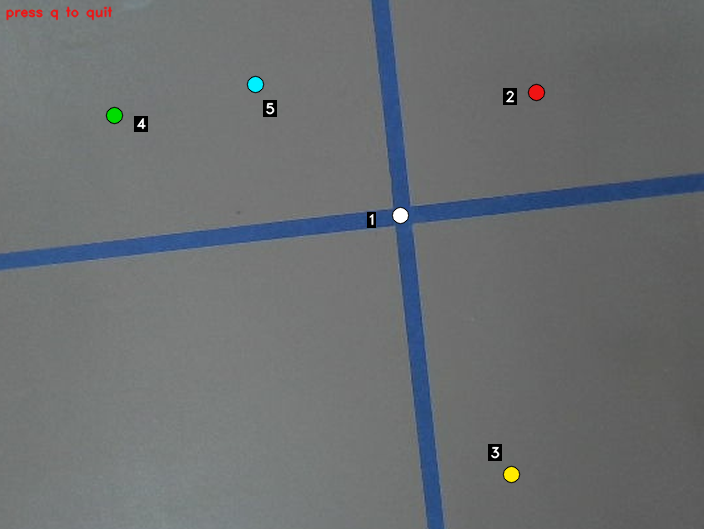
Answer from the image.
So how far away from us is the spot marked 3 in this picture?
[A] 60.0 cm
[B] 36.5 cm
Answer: B
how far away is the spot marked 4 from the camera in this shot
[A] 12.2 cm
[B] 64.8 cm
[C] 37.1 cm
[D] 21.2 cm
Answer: C
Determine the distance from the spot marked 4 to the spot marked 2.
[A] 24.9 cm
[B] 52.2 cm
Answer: A
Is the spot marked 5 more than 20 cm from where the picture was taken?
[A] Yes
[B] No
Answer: A
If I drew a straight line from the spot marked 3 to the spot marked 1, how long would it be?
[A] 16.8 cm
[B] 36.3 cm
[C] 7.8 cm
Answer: A
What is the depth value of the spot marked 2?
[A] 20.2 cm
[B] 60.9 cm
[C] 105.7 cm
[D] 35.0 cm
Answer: D
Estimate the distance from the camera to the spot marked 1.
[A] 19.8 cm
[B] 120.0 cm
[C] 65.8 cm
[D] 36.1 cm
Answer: D
